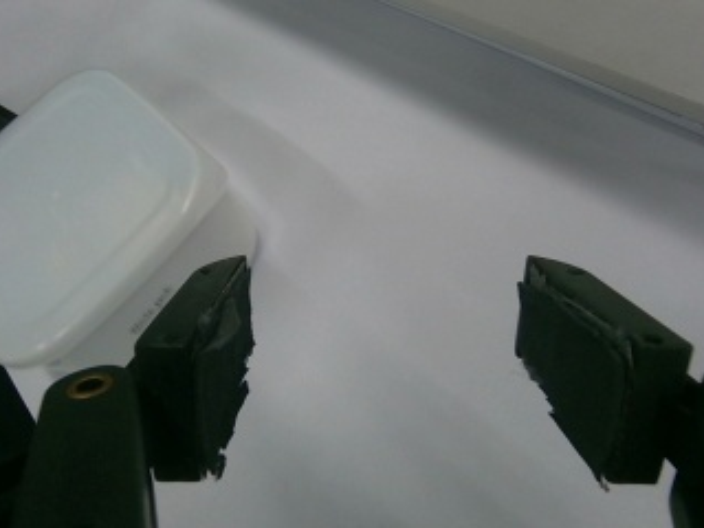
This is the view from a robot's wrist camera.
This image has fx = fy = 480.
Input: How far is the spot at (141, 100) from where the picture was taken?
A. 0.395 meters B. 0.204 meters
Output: B
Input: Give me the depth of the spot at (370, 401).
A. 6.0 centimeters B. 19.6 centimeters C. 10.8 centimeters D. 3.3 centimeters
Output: B
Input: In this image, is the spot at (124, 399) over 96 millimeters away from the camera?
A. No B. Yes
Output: A
